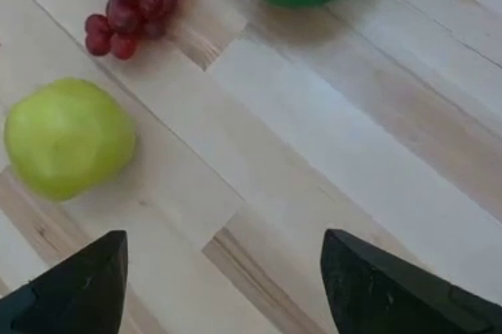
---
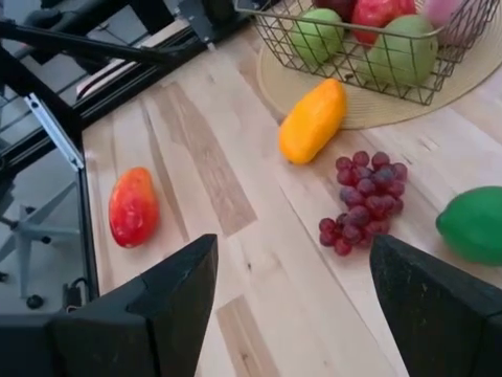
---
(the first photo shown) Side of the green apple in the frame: left.
